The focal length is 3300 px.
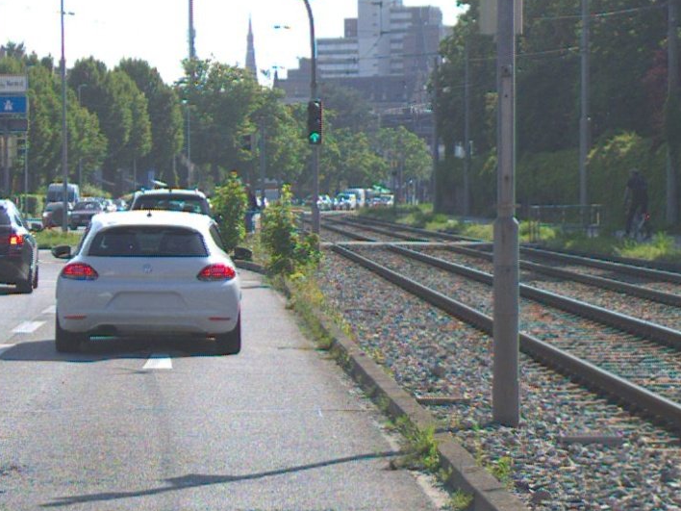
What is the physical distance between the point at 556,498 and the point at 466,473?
56.8 inches

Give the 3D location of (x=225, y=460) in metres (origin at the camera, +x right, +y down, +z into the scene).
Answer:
(-0.65, 1.14, 18.57)

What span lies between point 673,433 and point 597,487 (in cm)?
376

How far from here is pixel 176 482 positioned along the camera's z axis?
56.3 ft

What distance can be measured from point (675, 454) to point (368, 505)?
123 inches

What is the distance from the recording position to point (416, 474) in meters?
17.7

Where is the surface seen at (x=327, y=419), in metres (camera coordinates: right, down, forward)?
(-0.09, 1.08, 22.02)

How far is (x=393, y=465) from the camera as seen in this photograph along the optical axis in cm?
1829

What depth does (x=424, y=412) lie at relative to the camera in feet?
72.7

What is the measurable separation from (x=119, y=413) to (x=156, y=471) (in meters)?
4.49

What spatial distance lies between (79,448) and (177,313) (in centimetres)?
1134

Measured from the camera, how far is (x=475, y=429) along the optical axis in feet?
65.4

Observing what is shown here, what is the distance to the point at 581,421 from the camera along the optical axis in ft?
70.5

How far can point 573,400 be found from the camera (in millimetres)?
23469

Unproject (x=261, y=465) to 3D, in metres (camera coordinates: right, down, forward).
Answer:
(-0.44, 1.16, 18.27)

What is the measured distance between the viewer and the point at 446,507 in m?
16.0

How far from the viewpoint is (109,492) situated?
16.7m

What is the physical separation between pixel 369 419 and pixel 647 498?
6130 mm
